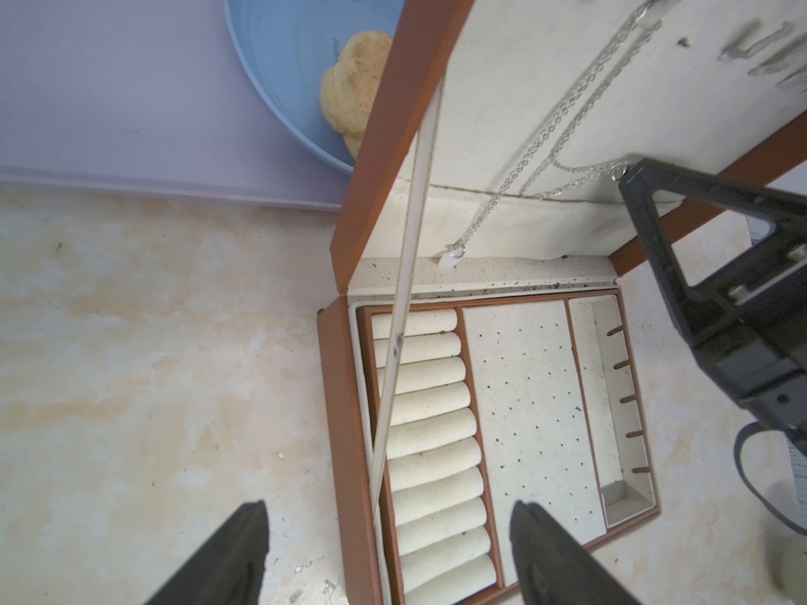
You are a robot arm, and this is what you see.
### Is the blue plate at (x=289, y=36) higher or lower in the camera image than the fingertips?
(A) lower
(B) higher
B

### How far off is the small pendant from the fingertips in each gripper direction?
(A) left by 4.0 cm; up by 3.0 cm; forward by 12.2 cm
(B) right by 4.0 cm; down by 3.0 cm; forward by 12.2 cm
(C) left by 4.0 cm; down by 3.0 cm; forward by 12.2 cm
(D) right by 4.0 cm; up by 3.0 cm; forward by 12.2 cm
D

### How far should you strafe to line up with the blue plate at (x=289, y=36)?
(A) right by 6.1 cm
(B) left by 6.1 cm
B

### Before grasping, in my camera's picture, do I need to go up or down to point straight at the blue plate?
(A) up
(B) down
A

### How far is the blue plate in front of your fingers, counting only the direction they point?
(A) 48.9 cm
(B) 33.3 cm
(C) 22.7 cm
C

